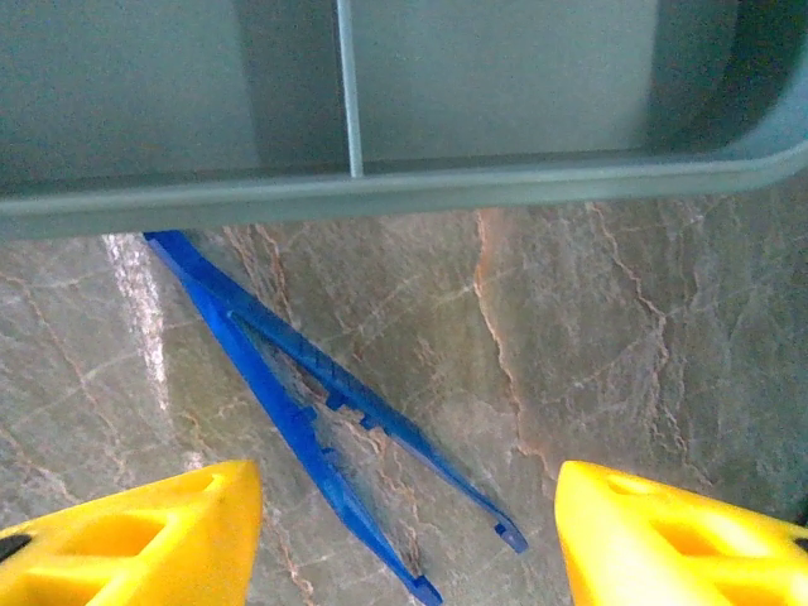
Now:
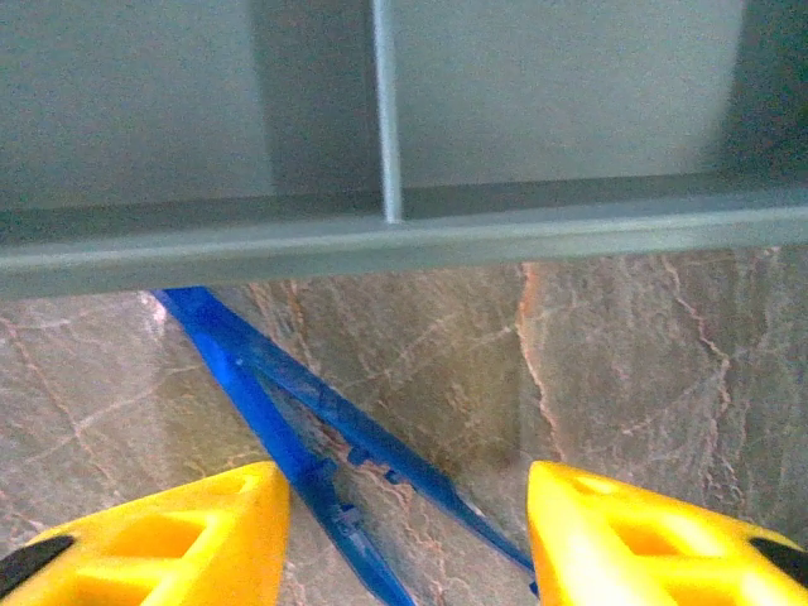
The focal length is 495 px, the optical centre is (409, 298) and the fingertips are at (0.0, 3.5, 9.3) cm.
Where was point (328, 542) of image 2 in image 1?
[311, 488]
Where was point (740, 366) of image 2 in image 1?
[675, 324]
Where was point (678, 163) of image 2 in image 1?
[610, 141]
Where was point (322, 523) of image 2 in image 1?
[305, 468]
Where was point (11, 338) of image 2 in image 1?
[26, 297]
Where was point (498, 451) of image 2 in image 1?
[462, 402]
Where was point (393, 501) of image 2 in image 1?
[369, 450]
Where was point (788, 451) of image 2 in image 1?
[723, 402]
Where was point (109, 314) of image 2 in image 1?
[112, 275]
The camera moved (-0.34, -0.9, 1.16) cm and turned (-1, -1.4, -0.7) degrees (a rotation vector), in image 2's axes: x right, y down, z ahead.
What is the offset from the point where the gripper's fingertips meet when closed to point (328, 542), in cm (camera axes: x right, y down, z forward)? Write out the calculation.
In image 1: (311, 488)
Lens distortion: small
Without the rotation = (311, 488) rotated by (1, 1.4, 0.7) degrees = (322, 476)
Parallax in y = 476 - 542 = -66 px
Pixels from centre = 476 - 298 = 178 px
Depth = (focal length * move down - pixels from centre * move ahead) / parallax = (495 * (-0.9) - 178 * 1.16) / (-66) = (-445.5 - 206.48) / (-66) = -651.98 / (-66) = 9.9 cm
Right of the camera = (x - centre x) * depth / focal length = (328 - 409) * 9.9 / 495 = -1.6 cm
Down from the camera = (y - centre y) * depth / focal length = (542 - 298) * 9.9 / 495 = 4.9 cm
Offset = (right, down, depth) - fingertips = (-1.6, 4.9, 9.9) - (0.0, 3.5, 9.3) = (-1.6, 1.4, 0.6) cm
Between the fingers? maybe
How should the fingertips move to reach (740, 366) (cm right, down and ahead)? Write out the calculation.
In image 1: (675, 324)
Lens distortion: small
Without the rotation = (675, 324) rotated by (1, 1.4, 0.7) degrees = (690, 319)
Parallax in x = 690 - 740 = -50 px
Pixels from centre = 690 - 409 = 281 px
Depth = (focal length * move right - pixels from centre * move ahead) / parallax = (495 * (-0.34) - 281 * 1.16) / (-50) = (-168.3 - 325.96) / (-50) = -494.26 / (-50) = 9.9 cm
Right of the camera = (x - centre x) * depth / focal length = (740 - 409) * 9.9 / 495 = 6.6 cm
Down from the camera = (y - centre y) * depth / focal length = (366 - 298) * 9.9 / 495 = 1.4 cm
Offset = (right, down, depth) - fingertips = (6.6, 1.4, 9.9) - (0.0, 3.5, 9.3) = (6.6, -2.1, 0.6) cm
Between the fingers? no
